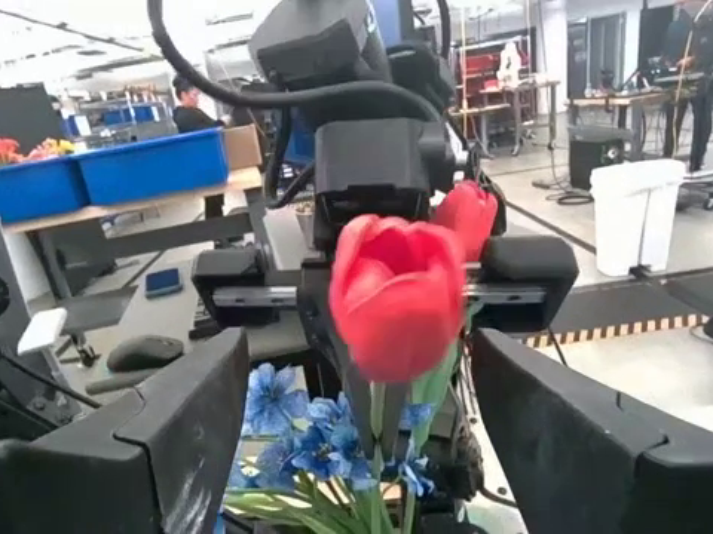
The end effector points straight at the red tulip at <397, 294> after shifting 12 millimeters to the right and 1 millimeter up.
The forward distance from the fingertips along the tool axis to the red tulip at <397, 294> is 30 millimeters.
